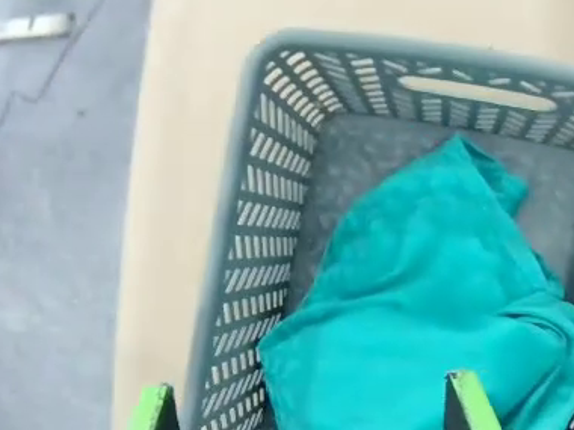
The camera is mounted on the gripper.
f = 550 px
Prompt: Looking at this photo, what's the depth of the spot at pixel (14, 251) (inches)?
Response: Around 59.3 inches

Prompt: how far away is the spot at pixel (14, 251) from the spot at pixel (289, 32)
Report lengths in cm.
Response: Around 151.0 centimeters

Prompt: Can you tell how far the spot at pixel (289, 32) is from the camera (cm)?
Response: Around 25.3 centimeters

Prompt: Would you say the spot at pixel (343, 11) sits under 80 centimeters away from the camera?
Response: Yep

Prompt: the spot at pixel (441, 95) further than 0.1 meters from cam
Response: Yep

